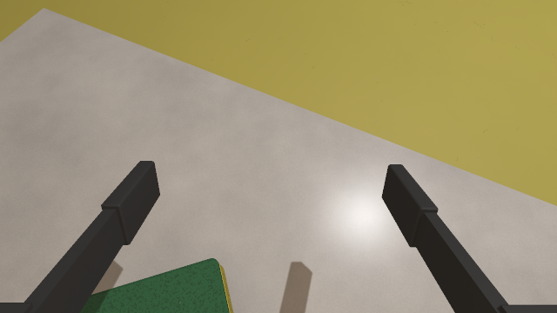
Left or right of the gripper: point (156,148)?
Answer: Left
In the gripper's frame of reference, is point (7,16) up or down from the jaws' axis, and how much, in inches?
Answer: Up by 2.1 inches
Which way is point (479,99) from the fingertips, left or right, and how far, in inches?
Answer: Right by 6.1 inches
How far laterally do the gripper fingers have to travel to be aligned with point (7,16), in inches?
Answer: Left by 8.4 inches
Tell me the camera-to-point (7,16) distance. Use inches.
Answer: 9.5 inches
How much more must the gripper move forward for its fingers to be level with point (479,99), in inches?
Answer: 4.8 inches
